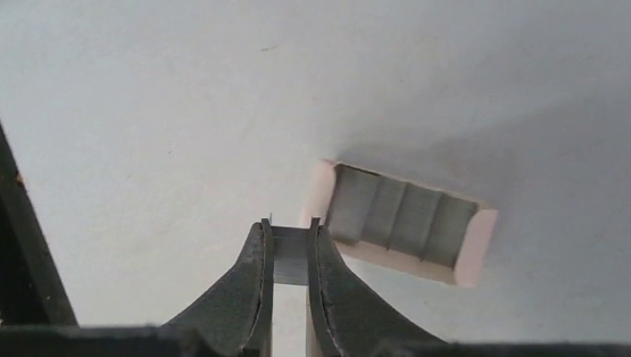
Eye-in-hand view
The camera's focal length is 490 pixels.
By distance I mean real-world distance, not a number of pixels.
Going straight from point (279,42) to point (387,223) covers 0.079 metres.
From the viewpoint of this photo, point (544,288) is 0.183 metres away.
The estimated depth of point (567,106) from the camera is 0.174 metres.
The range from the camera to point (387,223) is 0.183 metres.
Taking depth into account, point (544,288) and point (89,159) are 0.186 metres apart.
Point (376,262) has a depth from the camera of 0.179 metres.
